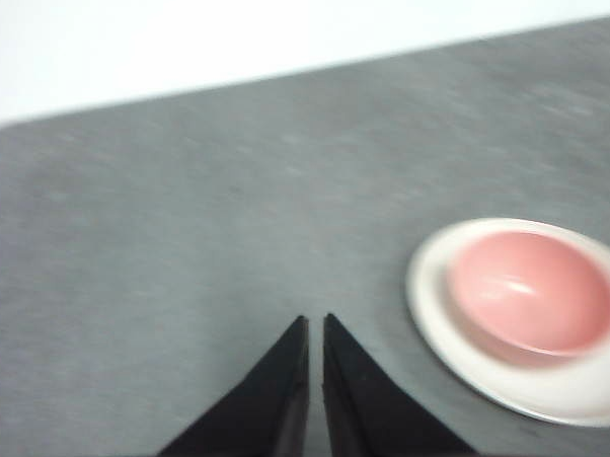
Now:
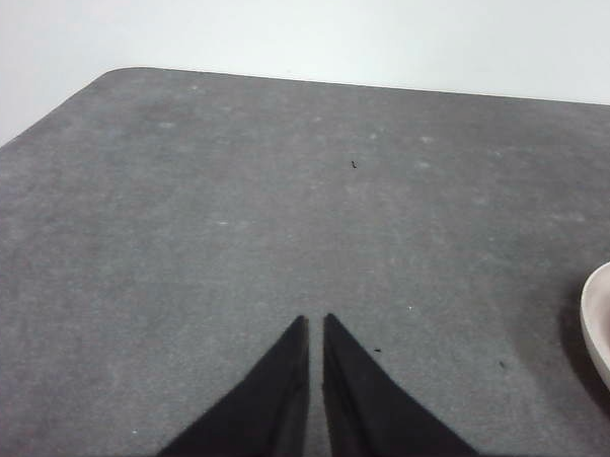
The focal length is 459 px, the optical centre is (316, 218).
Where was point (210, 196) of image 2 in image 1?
[121, 266]
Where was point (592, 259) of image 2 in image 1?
[427, 230]
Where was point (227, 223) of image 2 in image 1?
[144, 290]
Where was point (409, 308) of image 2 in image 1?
hidden
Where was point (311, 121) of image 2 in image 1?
[188, 148]
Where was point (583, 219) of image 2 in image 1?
[418, 191]
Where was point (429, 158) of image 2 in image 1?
[296, 162]
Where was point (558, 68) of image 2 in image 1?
[390, 28]
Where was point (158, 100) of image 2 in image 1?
[37, 166]
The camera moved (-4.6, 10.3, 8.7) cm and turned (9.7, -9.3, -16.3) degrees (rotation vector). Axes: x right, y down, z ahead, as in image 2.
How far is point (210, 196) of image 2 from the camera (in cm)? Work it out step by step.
Match in image 1: (121, 266)
Lens distortion: small
Without the rotation = (121, 266) rotated by (-9.7, 9.3, 16.3) degrees = (184, 296)
Shift in y = 296 - 196 = 100 px
Pixels from centre = 296 - 218 = 78 px
Depth = (focal length * move down - pixels from centre * move ahead) / shift = (459 * 10.3 - 78 * 8.7) / 100 = (4727.7 - 678.6) / 100 = 4049.1 / 100 = 40.5 cm
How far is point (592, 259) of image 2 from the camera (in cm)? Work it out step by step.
Match in image 1: (427, 230)
Lens distortion: small
Without the rotation = (427, 230) rotated by (-9.7, 9.3, 16.3) degrees = (493, 355)
Shift in x = 493 - 592 = -99 px
Pixels from centre = 493 - 316 = 177 px
Depth = (focal length * move right - pixels from centre * move ahead) / shift = (459 * (-4.6) - 177 * 8.7) / (-99) = (-2111.4 - 1539.9) / (-99) = -3651.3 / (-99) = 36.9 cm
